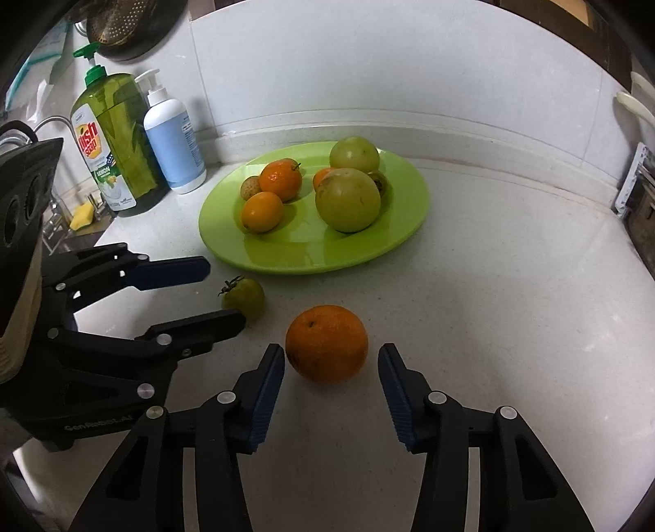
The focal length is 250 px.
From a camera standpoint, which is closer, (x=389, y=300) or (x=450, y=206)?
(x=389, y=300)

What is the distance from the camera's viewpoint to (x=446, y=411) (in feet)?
0.219

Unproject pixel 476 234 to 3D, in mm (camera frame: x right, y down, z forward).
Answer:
(132, -42, 199)

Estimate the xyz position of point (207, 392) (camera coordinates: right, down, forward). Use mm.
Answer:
(-77, 69, 132)

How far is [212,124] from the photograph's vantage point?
0.962 ft

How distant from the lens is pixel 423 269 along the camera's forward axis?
0.179m

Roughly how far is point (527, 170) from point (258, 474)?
0.448m

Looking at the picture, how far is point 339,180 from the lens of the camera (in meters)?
0.168

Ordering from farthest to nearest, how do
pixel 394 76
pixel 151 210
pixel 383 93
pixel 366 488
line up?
pixel 151 210 > pixel 383 93 > pixel 394 76 > pixel 366 488

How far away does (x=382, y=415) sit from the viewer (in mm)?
120

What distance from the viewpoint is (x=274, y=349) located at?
110mm

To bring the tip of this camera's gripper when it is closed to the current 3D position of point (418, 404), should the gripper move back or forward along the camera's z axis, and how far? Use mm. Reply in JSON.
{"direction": "back", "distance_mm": 55}

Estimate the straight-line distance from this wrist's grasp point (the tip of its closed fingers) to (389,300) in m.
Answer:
0.057

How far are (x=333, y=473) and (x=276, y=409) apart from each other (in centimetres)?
4.7

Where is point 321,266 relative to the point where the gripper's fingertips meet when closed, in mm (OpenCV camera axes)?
(-7, -46, 32)

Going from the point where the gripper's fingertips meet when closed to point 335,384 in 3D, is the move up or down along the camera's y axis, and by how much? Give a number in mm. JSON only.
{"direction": "down", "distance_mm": 21}

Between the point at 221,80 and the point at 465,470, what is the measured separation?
41.7 cm

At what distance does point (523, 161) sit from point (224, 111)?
43.5 cm

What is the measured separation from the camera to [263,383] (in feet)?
0.282

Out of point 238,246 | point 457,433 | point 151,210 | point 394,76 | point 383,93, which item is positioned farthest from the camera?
point 151,210

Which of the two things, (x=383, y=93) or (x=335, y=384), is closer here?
(x=335, y=384)

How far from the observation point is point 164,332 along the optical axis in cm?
9.5

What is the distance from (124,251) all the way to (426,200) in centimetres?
23.7

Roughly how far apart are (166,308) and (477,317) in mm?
235

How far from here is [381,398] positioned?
12.6 centimetres

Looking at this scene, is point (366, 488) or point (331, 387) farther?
point (331, 387)

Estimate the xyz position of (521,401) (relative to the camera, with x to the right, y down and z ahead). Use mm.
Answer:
(117, 74, 109)
